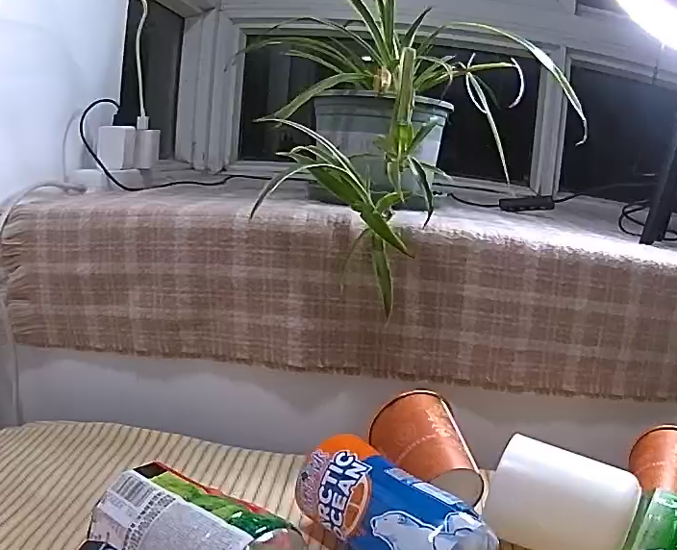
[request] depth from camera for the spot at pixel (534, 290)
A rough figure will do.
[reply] 473mm
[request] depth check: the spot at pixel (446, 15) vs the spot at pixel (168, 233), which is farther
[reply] the spot at pixel (446, 15)
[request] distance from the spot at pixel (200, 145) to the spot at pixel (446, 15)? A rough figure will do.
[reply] 570mm
